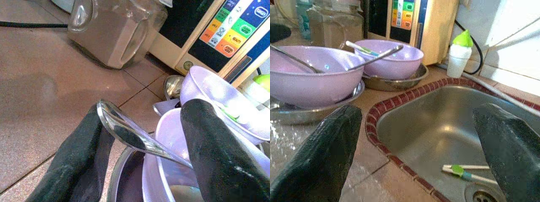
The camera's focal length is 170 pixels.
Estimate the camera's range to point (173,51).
13.1 inches
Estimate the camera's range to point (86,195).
2.4 inches
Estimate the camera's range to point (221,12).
10.9 inches
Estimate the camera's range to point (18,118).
5.7 inches
